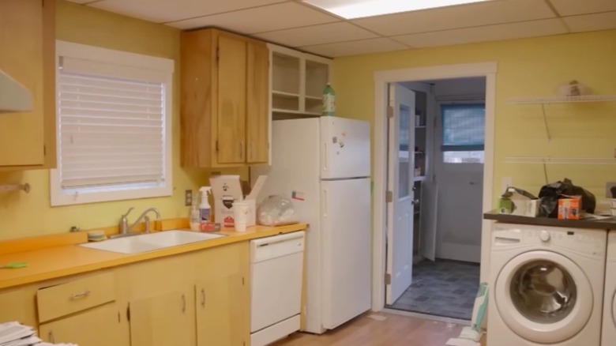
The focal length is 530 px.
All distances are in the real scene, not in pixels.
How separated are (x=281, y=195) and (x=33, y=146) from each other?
1.91 metres

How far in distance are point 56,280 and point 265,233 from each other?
1.47 meters

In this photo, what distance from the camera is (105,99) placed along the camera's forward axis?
10.6 feet

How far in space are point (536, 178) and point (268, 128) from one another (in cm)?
203

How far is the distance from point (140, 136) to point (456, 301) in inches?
125

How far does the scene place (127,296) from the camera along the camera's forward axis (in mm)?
2693

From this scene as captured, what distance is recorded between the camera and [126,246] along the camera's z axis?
3236mm

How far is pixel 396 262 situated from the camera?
480 cm

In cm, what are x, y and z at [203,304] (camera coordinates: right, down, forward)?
(-62, 78, 315)

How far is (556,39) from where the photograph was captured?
384cm

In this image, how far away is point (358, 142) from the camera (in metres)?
4.26

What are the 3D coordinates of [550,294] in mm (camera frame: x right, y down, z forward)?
(1604, 801, 3516)

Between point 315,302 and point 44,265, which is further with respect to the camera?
point 315,302

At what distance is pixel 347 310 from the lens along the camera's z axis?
165 inches

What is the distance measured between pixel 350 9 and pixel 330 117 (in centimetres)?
93

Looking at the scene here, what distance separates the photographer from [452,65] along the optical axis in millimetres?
4215

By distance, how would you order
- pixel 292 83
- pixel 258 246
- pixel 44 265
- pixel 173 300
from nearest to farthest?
pixel 44 265, pixel 173 300, pixel 258 246, pixel 292 83

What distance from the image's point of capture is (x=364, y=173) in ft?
14.3

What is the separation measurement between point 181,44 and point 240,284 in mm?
1667

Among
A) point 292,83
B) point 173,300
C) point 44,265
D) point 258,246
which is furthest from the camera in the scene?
point 292,83

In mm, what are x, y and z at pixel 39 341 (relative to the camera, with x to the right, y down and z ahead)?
(-754, 474, 1498)

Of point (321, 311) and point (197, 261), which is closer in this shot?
point (197, 261)
